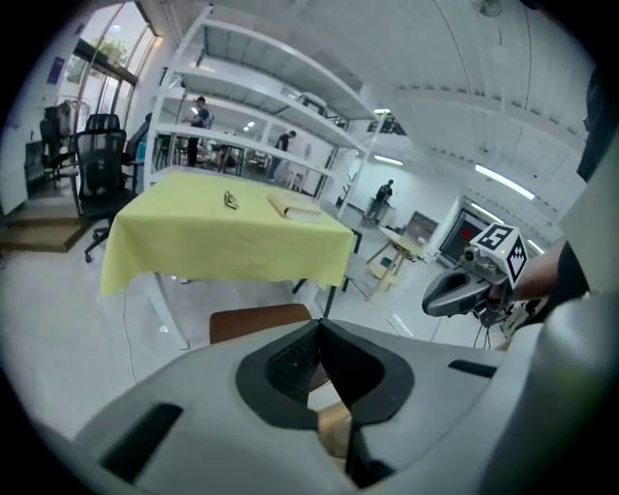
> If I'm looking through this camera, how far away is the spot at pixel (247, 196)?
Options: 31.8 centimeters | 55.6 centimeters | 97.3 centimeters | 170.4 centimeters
55.6 centimeters
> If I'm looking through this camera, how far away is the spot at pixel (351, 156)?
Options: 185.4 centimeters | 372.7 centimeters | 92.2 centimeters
185.4 centimeters
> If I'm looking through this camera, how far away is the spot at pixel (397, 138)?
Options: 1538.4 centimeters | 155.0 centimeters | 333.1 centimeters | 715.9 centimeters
333.1 centimeters
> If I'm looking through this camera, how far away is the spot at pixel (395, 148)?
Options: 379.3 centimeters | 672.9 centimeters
379.3 centimeters
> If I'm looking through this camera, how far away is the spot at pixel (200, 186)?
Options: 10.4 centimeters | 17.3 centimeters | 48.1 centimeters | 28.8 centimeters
48.1 centimeters
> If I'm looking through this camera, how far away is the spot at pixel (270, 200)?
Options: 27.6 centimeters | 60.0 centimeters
60.0 centimeters
